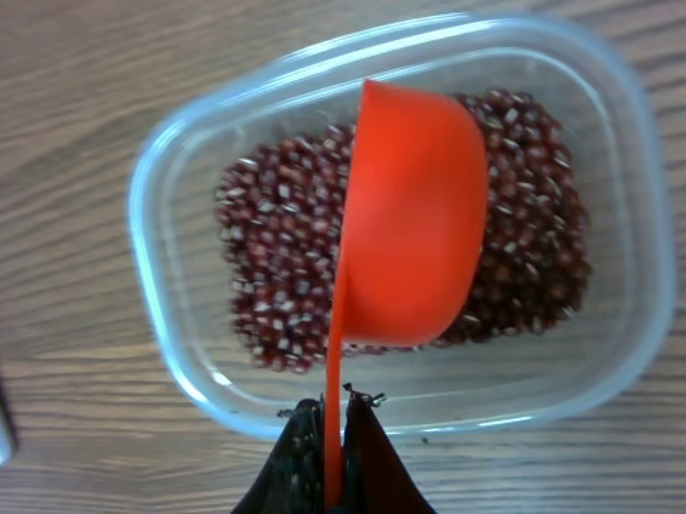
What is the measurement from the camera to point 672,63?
170 mm

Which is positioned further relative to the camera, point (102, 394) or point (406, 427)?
point (102, 394)

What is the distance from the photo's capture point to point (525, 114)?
0.157 metres

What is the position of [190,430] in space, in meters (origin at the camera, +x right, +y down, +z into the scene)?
(-0.083, 0.095, 0.252)

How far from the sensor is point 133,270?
0.805 feet

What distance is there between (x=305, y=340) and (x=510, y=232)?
8.6 centimetres

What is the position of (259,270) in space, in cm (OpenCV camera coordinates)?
(-3.3, 0.5, 18.1)

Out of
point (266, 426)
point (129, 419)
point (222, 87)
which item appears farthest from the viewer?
point (129, 419)

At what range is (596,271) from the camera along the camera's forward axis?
188 millimetres

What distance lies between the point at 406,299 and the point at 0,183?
0.266 m

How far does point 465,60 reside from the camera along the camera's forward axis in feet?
0.618

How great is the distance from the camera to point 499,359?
0.667 ft

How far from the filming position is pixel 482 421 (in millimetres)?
209

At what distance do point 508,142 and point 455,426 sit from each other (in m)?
0.130

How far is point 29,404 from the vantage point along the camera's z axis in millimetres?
280

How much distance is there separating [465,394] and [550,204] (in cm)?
9.7

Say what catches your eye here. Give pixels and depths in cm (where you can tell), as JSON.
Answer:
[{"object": "clear tub", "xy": [636, 286]}, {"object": "orange scoop", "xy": [413, 214], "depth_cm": 9.7}]
